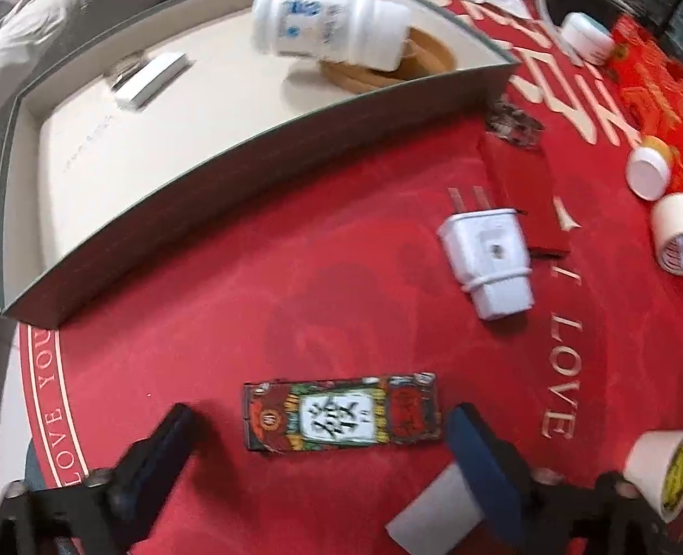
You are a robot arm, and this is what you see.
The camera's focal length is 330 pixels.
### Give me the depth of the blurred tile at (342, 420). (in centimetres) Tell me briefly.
From where the picture was taken, the blurred tile at (342, 420) is about 9.9 cm away.

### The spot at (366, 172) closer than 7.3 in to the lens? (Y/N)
Y

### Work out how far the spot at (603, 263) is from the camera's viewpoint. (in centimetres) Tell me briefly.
Looking through the camera, the spot at (603, 263) is about 14.0 cm away.

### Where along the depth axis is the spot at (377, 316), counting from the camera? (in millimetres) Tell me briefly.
The spot at (377, 316) lies at roughly 122 mm from the camera.

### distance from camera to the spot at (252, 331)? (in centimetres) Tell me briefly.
The distance between the lens and the spot at (252, 331) is 11.7 cm.

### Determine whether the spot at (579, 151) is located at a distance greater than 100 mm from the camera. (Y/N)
Y

